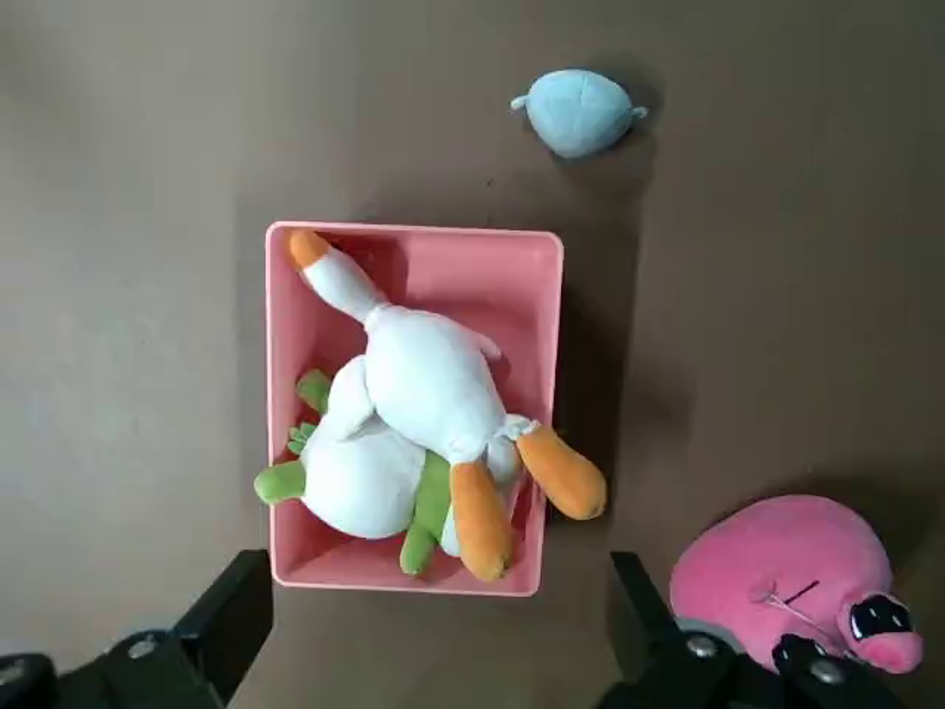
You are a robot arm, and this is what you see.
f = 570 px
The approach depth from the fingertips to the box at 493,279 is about 0.420 metres.
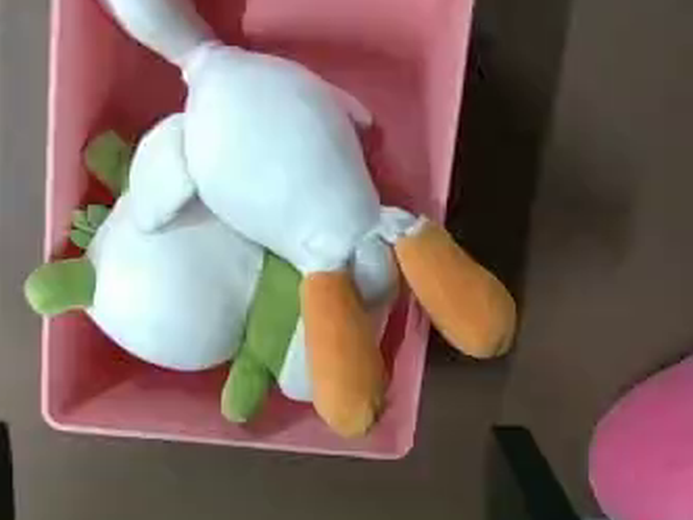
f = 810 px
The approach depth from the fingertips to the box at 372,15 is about 0.422 metres.
